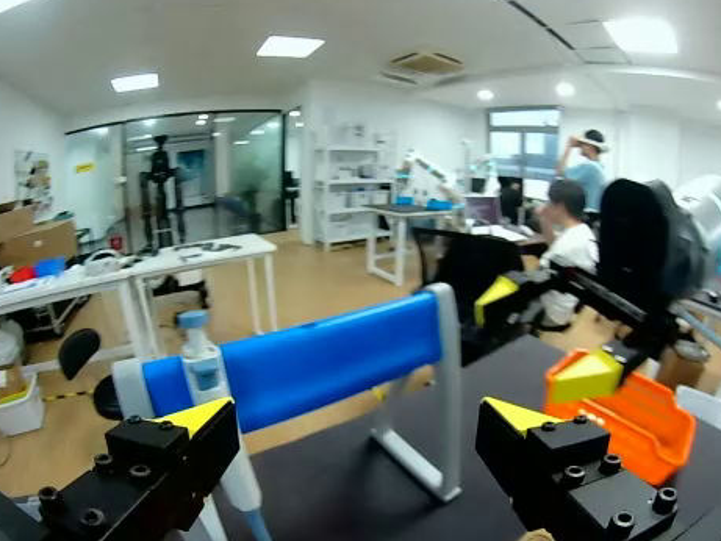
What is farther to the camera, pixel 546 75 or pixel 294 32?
pixel 546 75

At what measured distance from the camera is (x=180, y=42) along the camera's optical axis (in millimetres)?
2446

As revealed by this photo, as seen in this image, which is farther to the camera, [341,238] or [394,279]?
[341,238]

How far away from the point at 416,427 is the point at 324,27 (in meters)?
3.389

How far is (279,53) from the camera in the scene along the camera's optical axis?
10.358ft

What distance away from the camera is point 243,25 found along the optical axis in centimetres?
237.3

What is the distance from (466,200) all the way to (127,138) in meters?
5.296

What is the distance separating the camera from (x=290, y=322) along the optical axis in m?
2.536

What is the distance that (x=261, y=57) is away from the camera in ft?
10.827

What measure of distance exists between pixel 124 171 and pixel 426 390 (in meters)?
5.782

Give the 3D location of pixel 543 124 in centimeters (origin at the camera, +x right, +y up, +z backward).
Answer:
(318.0, 256.6, -474.6)

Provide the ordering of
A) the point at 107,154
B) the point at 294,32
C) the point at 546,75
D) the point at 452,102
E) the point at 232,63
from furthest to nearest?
the point at 452,102 > the point at 107,154 > the point at 232,63 > the point at 546,75 > the point at 294,32

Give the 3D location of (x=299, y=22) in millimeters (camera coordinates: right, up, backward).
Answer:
(-556, 2329, -2434)

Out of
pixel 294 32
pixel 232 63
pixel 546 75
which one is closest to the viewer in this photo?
pixel 294 32

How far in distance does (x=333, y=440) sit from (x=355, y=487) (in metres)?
0.096

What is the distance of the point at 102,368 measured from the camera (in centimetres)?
171.2

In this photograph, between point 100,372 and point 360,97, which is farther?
point 360,97

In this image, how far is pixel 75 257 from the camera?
7.941 ft

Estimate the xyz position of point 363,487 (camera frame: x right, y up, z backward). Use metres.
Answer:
(0.005, -0.285, -0.371)

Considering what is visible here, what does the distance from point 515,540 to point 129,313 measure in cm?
176.1

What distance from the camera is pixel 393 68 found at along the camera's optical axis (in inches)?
151.61

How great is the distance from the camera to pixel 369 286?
3.306m

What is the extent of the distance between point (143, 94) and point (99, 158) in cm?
131.8
